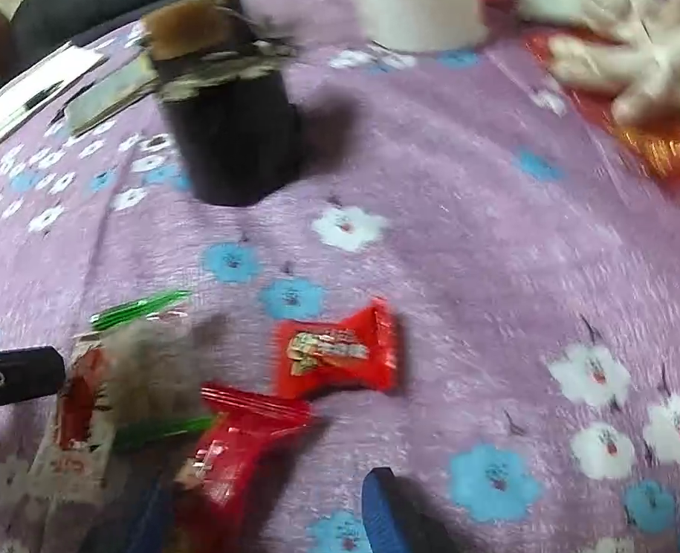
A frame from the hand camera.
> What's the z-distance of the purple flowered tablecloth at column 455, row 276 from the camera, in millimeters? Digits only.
160
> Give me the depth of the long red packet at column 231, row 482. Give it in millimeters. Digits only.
114
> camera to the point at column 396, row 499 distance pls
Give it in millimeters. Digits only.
98
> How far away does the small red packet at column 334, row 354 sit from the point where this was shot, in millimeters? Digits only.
138
